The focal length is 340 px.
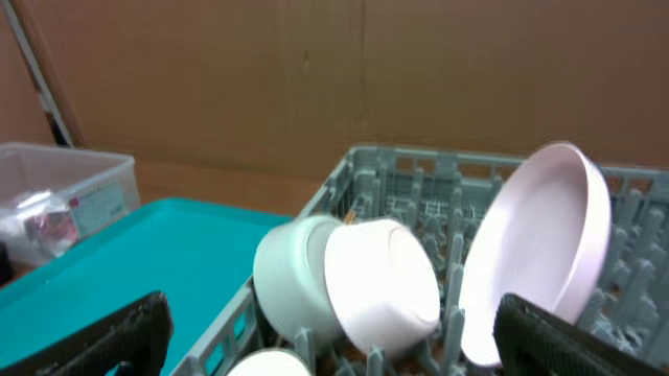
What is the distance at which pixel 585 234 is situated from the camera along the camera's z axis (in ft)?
0.62

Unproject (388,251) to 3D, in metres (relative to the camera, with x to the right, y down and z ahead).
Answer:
(0.044, 0.050, 0.263)

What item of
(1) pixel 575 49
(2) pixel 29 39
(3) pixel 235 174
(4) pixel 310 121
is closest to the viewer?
(1) pixel 575 49

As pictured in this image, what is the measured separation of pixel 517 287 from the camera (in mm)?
298

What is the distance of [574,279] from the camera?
18.6cm

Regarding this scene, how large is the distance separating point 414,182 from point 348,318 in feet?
1.08

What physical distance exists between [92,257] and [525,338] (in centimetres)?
54.9

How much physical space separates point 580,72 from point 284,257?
1.631ft

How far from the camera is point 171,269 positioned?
0.44m

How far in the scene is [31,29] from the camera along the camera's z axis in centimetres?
80.9

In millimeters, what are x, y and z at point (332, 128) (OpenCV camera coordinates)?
(3, -108, 638)

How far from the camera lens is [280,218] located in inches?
20.59

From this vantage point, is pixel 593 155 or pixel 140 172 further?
pixel 140 172

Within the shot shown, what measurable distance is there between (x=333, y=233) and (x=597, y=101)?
0.46 meters

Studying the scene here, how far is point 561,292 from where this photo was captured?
0.19 metres

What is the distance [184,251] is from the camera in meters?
0.48

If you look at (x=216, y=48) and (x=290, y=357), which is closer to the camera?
(x=290, y=357)

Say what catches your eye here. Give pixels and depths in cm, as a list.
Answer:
- bowl [287,277]: 26.1 cm
- plate [533,251]: 29.7 cm
- teal tray [137,273]: 43.7 cm
